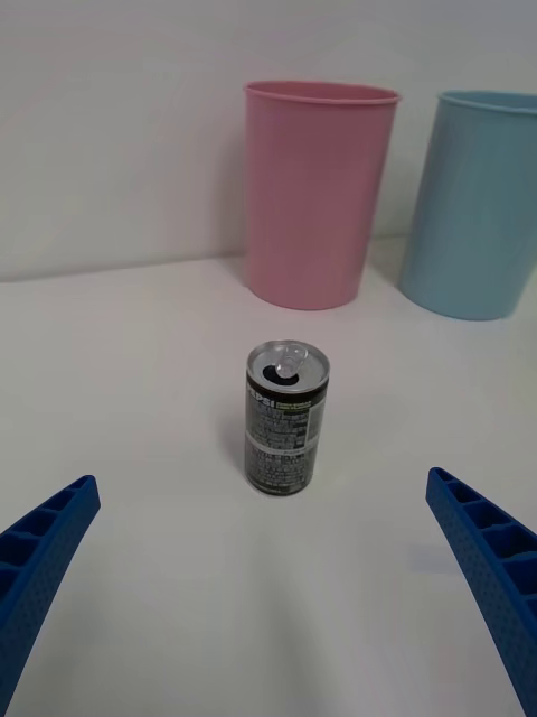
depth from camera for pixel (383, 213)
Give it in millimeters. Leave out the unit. 688
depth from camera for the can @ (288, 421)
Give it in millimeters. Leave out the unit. 270
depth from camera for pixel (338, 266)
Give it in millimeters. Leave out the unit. 503
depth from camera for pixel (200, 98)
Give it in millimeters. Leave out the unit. 514
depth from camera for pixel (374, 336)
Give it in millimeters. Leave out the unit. 490
